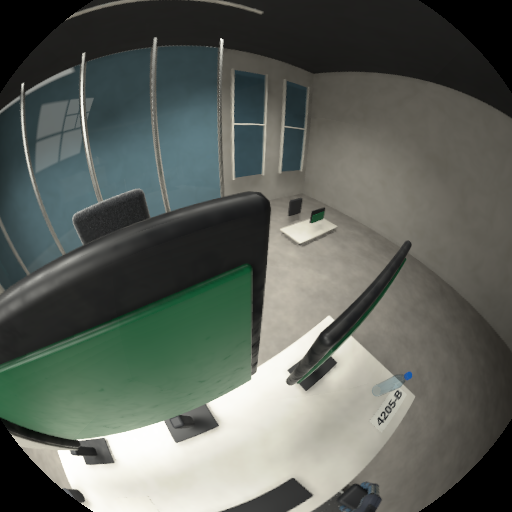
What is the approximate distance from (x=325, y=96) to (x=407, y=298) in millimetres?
4280

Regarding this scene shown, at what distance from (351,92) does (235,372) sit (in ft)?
14.692

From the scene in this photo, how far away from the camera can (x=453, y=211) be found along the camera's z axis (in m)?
1.690

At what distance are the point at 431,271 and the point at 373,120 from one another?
3063mm

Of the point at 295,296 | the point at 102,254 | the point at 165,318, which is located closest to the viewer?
the point at 102,254

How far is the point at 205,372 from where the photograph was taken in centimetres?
20.4

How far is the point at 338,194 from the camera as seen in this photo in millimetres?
3756

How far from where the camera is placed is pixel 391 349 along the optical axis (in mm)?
1395

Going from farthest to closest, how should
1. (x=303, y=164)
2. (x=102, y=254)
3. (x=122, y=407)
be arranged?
1. (x=303, y=164)
2. (x=122, y=407)
3. (x=102, y=254)

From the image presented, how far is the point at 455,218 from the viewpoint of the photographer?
1689 millimetres

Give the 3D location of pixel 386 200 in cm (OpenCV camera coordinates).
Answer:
(254.4, -108.2, 282.0)

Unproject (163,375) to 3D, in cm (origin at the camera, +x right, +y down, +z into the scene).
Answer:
(-10.2, 13.1, 15.3)

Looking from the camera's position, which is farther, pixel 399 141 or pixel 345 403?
pixel 399 141

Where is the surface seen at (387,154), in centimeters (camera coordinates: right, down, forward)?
(243.8, -188.2, 240.2)

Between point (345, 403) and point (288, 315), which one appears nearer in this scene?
point (345, 403)

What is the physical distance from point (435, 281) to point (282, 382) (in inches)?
133.86

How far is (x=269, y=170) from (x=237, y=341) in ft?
13.176

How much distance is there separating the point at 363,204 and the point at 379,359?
10.113 feet

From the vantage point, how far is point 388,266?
1.108 feet

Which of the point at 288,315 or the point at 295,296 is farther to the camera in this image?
the point at 295,296

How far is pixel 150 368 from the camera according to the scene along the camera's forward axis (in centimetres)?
13.4

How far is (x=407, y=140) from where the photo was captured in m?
1.938

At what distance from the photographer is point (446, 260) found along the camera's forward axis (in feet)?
6.634
